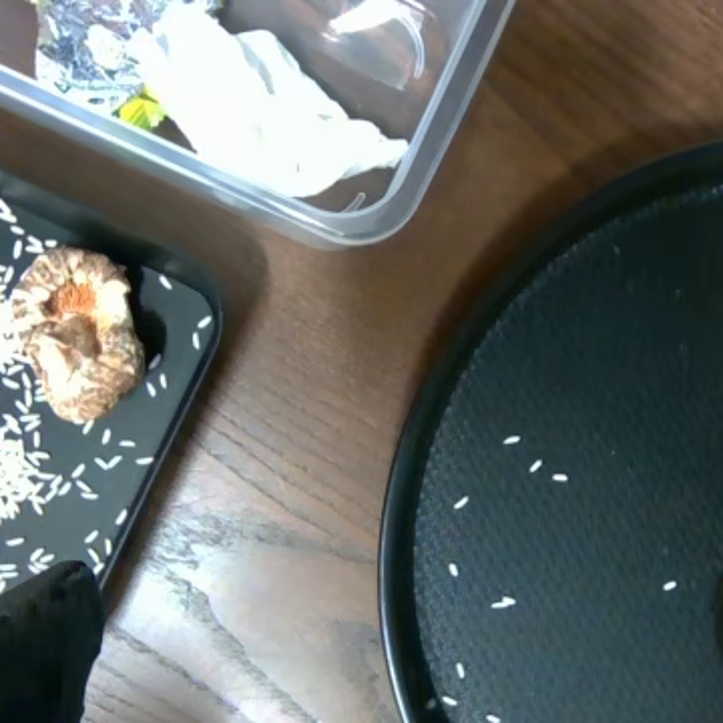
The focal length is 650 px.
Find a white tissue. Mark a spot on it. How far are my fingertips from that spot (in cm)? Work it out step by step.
Where the fingertips would meet: at (405, 593), depth ≈ 9.5 cm
White tissue: at (270, 131), depth ≈ 24.5 cm
Ahead = object depth - fingertip depth = 24.5 - 9.5 = 15.0 cm
Right of the fingertips ≈ -5.2 cm
Down from the fingertips ≈ -12.1 cm
Total distance = √(ahead² + right² + down²) = √(15.0² + (-5.2)² + (-12.1)²) = 20.0 cm
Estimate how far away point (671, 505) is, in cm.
28.7
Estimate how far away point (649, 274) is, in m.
0.29
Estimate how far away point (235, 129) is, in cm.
24.2
